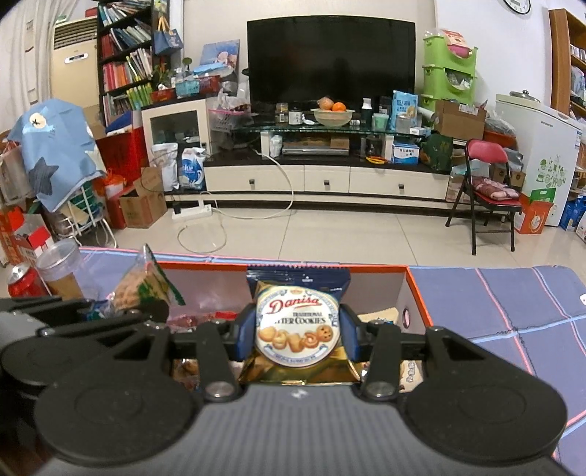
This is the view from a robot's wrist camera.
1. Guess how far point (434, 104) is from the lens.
1.41 m
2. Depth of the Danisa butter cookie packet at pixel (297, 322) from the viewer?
0.12 m
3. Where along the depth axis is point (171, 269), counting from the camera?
0.28 m
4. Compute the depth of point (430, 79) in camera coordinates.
1.42 m
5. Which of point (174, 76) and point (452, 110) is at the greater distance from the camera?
Point (174, 76)
